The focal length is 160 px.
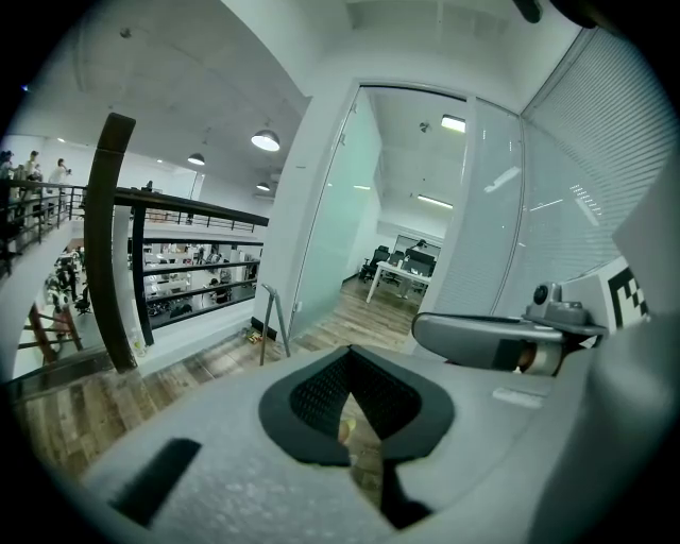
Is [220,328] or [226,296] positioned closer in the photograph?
[220,328]

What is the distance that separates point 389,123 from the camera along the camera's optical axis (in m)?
2.43

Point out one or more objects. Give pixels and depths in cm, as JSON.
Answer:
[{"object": "upright handles", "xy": [267, 320], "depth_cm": 64.4}]

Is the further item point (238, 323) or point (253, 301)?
point (253, 301)

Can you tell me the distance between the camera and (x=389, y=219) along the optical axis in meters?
5.15

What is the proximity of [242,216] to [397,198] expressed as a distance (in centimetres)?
509.4

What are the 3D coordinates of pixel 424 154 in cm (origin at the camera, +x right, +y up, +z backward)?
(185.5, 268.4, -305.3)

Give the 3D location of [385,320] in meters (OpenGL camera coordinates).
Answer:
(0.628, -0.812, -2.409)

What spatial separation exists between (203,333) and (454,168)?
524.8cm

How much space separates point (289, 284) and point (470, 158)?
1545 mm

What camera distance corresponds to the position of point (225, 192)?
14.756 feet

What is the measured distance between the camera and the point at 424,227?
488.6cm

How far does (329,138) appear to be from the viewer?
3.279 ft

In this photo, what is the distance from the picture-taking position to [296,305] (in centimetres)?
125.5

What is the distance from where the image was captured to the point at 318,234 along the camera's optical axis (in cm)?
121.0

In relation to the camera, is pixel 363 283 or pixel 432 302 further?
pixel 363 283

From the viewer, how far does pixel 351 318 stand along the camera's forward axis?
216.1 centimetres

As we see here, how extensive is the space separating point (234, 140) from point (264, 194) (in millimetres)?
2414
